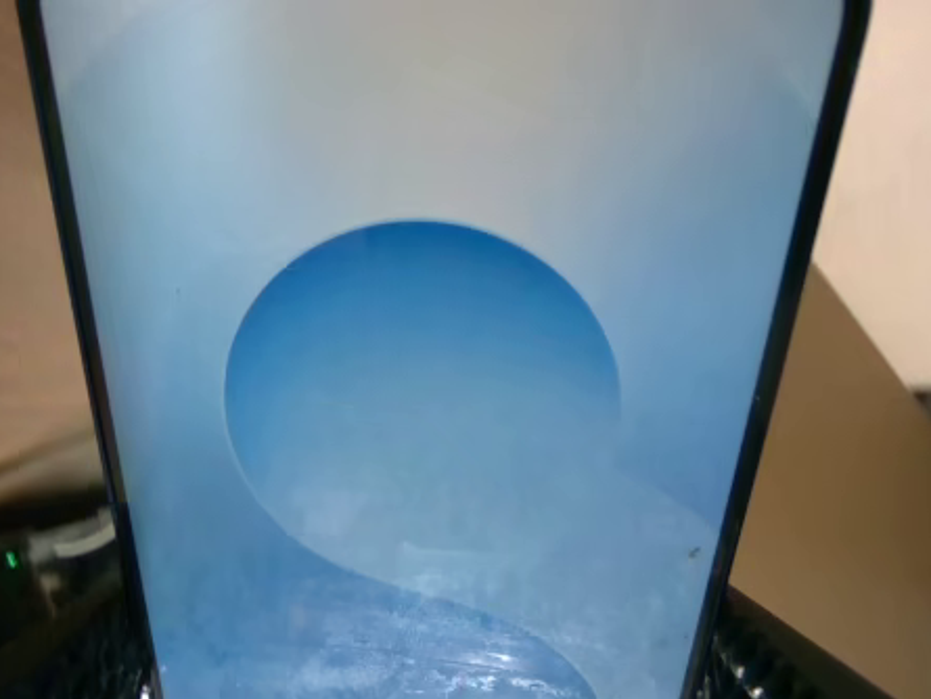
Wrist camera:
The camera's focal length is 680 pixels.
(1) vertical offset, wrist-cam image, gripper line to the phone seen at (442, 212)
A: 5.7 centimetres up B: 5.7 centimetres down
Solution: A
